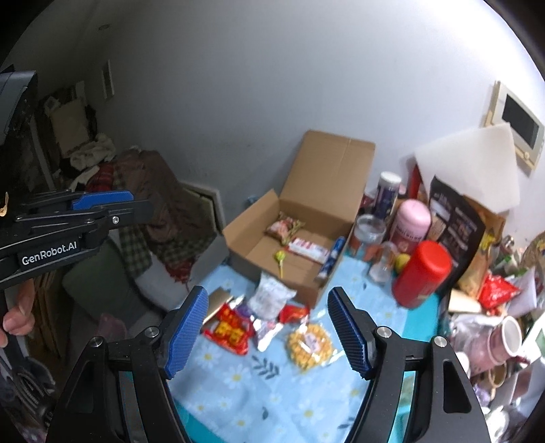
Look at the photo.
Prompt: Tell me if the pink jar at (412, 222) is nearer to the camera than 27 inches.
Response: yes

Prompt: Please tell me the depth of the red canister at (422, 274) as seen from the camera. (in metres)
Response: approximately 0.338 metres

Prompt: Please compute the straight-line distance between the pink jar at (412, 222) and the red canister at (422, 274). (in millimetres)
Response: approximately 157 millimetres

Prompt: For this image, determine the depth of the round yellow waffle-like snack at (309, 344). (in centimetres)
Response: approximately 34.6 centimetres

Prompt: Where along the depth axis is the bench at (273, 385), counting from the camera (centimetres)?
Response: approximately 31.1 centimetres

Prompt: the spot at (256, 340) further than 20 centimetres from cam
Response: yes

